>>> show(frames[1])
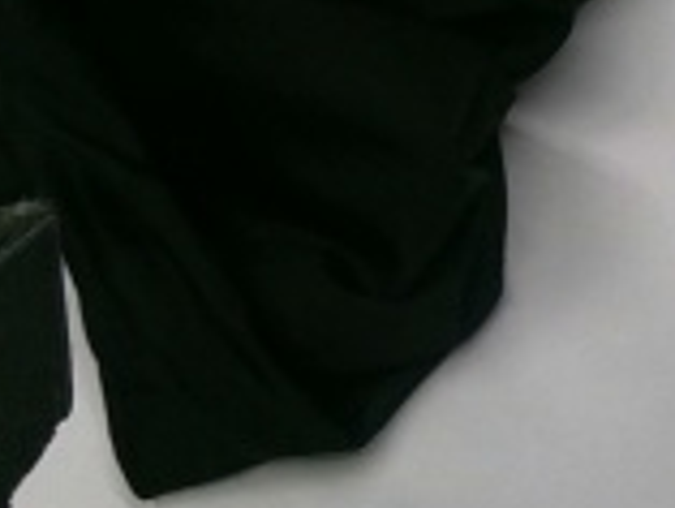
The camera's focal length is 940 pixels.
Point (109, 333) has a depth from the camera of 7.5 inches.
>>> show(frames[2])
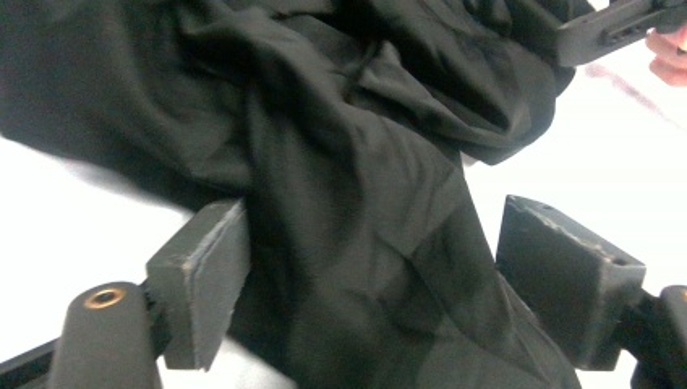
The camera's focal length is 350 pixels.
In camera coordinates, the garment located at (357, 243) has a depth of 3.6 inches.
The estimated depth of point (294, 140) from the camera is 3.8 inches.
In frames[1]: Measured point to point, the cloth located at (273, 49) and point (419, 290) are 2.1 inches apart.
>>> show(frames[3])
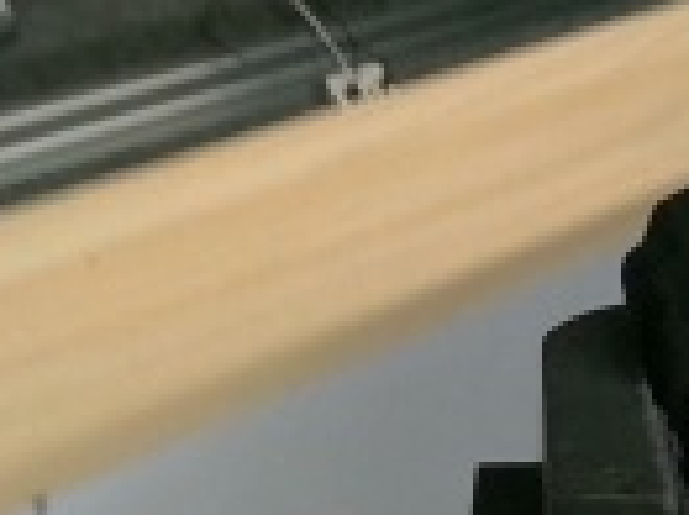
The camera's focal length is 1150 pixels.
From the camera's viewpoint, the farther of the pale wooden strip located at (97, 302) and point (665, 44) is point (665, 44).
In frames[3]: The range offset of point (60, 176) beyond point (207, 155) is 34.0 inches.
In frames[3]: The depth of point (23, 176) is 48.1 inches.
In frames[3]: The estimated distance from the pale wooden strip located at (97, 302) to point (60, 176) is 36.7 inches.
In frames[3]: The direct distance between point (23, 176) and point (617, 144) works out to 36.7 inches.
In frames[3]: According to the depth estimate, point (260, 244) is 13.4 inches from the camera.
